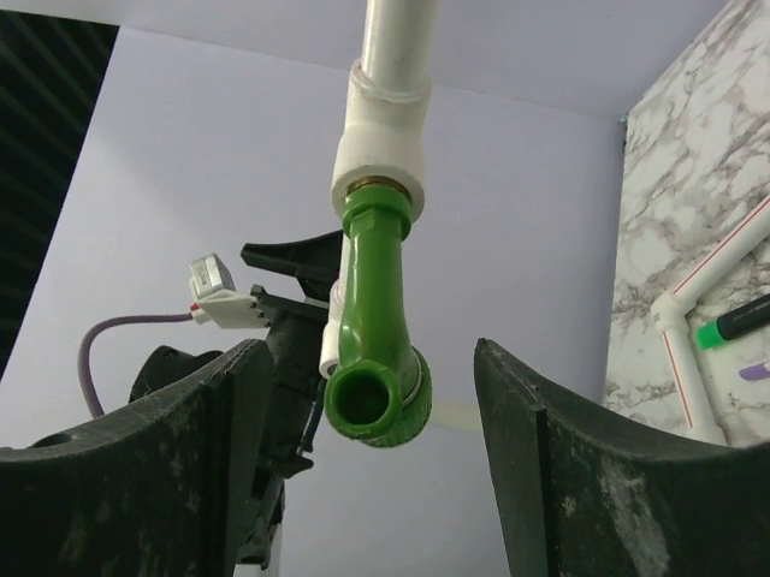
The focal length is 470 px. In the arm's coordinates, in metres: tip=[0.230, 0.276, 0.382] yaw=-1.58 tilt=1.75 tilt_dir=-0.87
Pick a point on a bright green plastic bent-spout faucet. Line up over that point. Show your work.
Bright green plastic bent-spout faucet: at (373, 325)
Going straight down, the gripper lands at: (409, 362)
Error right in the image ≈ 0.010 m (measured in the arm's xy plane; from this camera angle, the point appears left of the landing spot)
Error up in the image ≈ -0.006 m (measured in the arm's xy plane; from this camera angle, the point appears above the landing spot)
Image right, in the arm's axes = (cos(yaw), sin(yaw)) = (cos(-1.58), sin(-1.58)) = (-0.009, -1.000)
Image up, in the arm's axes = (-sin(yaw), cos(yaw)) = (1.000, -0.009)
Move = error right · image right + error up · image up = 0.010 · (-0.009, -1.000) + (-0.006) · (1.000, -0.009) = (-0.006, -0.010) m
New position = tip + move = (0.230, 0.276) + (-0.006, -0.010) = (0.224, 0.266) m
Length of the move = √((-0.006)² + (-0.010)²) = 0.012 m
Lined up before moving (within 0.02 m)? 0.012 < 0.02, so yes
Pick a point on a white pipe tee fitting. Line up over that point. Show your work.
White pipe tee fitting: at (383, 144)
Going straight down, the gripper lands at: (409, 362)
Error right in the image ≈ 0.074 m (measured in the arm's xy plane; from this camera angle, the point appears left of the landing spot)
Error up in the image ≈ 0.027 m
Image right, in the arm's axes = (cos(yaw), sin(yaw)) = (cos(-1.58), sin(-1.58)) = (-0.009, -1.000)
Image up, in the arm's axes = (-sin(yaw), cos(yaw)) = (1.000, -0.009)
Move = error right · image right + error up · image up = 0.074 · (-0.009, -1.000) + 0.027 · (1.000, -0.009) = (0.026, -0.074) m
New position = tip + move = (0.230, 0.276) + (0.026, -0.074) = (0.256, 0.202) m
Length of the move = √(0.026² + (-0.074)²) = 0.078 m
Lined up before moving (within 0.02 m)? 0.078 ≥ 0.02, so no
